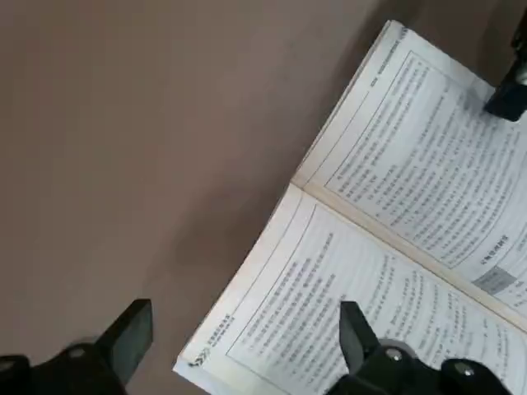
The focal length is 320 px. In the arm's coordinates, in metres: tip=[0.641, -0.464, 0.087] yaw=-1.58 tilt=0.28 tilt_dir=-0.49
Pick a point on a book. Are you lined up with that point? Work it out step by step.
Book: at (399, 217)
Going straight down, the gripper lands at: (242, 289)
Error right in the picture ≈ 0.119 m
Error up in the picture ≈ 0.048 m
Picture right, in the arm's axes = (cos(yaw), sin(yaw)) = (cos(-1.58), sin(-1.58)) = (-0.009, -1.000)
Picture up, in the arm's axes = (-sin(yaw), cos(yaw)) = (1.000, -0.009)
Move = error right × picture right + error up × picture up = 0.119 × (-0.009, -1.000) + 0.048 × (1.000, -0.009) = (0.047, -0.119) m
Target = tip + move = (0.641, -0.464) + (0.047, -0.119) = (0.688, -0.583) m
Length of the move = √(0.047² + (-0.119)²) = 0.128 m
Lined up (within 0.02 m)? 0.128 ≥ 0.02, so no
